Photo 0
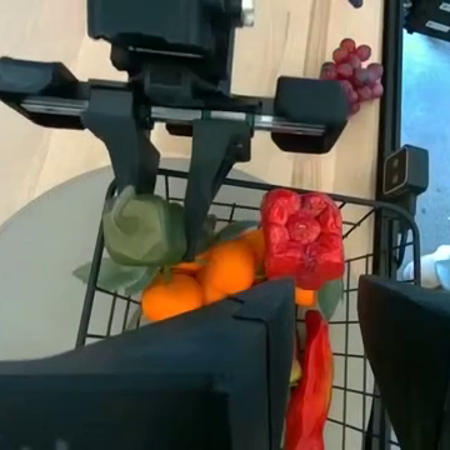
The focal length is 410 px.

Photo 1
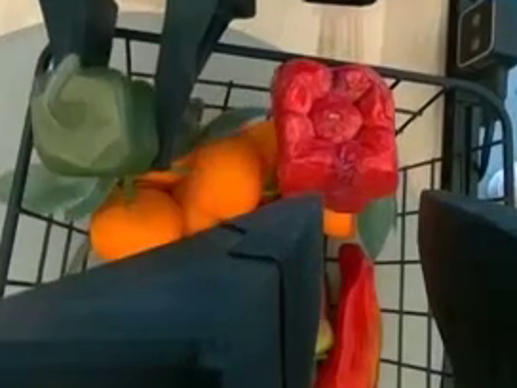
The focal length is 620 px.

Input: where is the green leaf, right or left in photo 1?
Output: right
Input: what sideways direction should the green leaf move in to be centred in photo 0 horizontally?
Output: left
